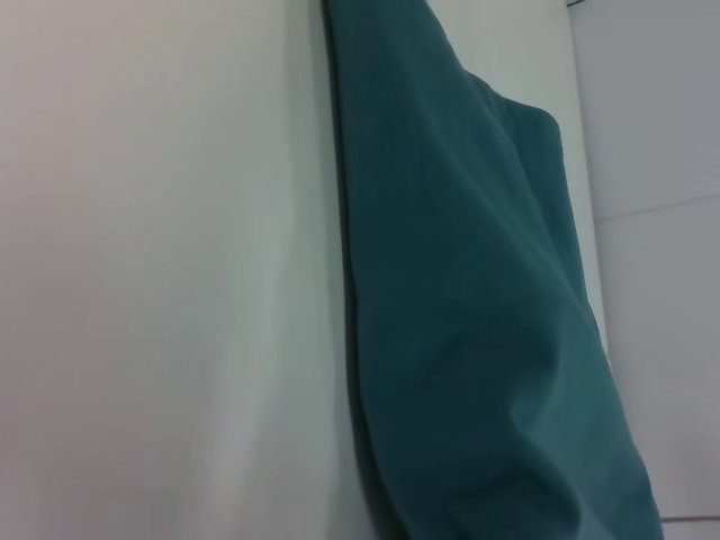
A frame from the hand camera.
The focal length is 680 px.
In this image, the depth of the bare table @ [159, 282] is roughly 14.6 cm.
Taking depth into account, the bare table @ [159, 282] and the point at [87, 521] are 4.9 cm apart.
The segment joining the point at [702, 372] and the point at [329, 155] has a length of 69.4 cm.
